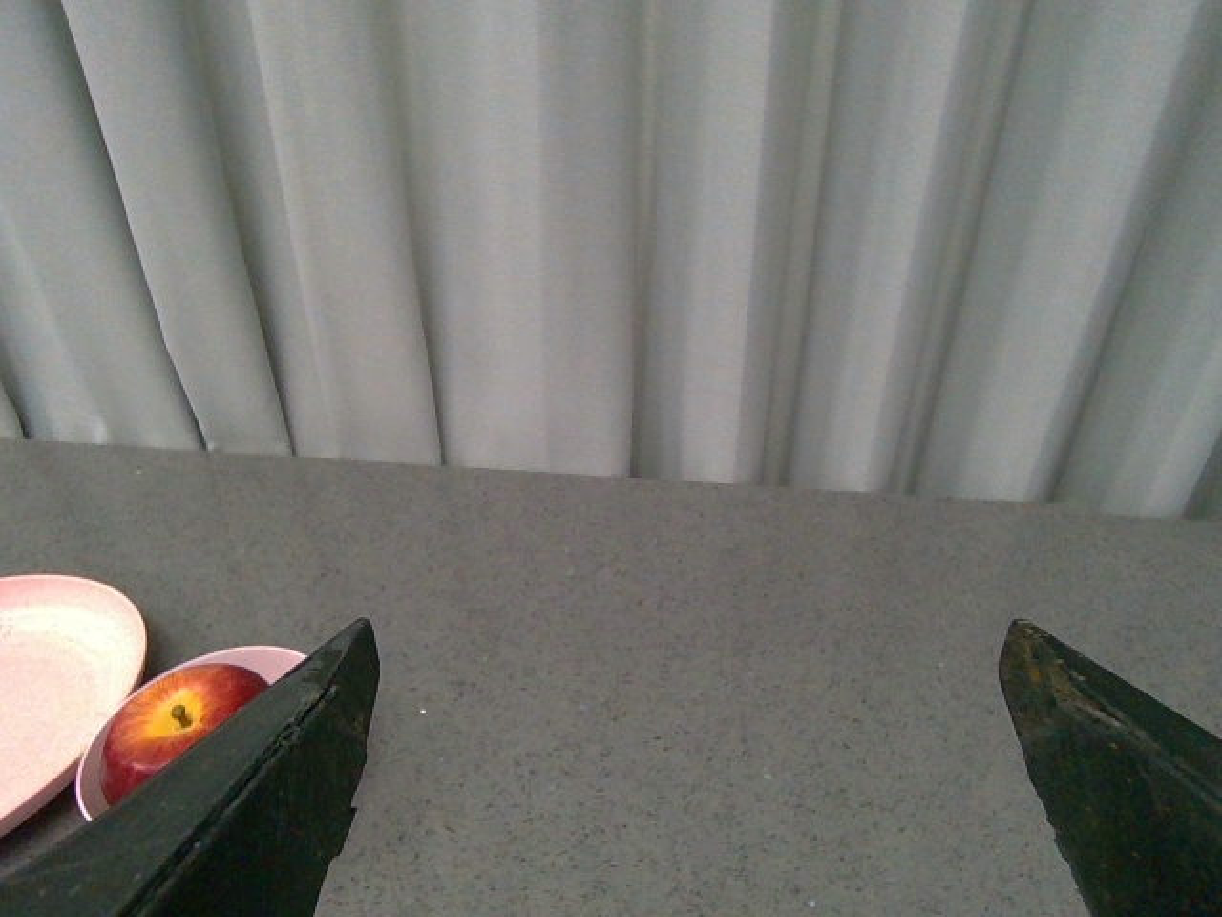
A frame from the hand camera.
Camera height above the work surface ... 0.37 m
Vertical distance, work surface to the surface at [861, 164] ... 0.27 m
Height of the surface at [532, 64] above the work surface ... 0.34 m
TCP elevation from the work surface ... 0.29 m
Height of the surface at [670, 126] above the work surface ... 0.30 m
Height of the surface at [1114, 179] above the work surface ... 0.27 m
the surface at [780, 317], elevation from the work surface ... 0.15 m
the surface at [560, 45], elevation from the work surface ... 0.35 m
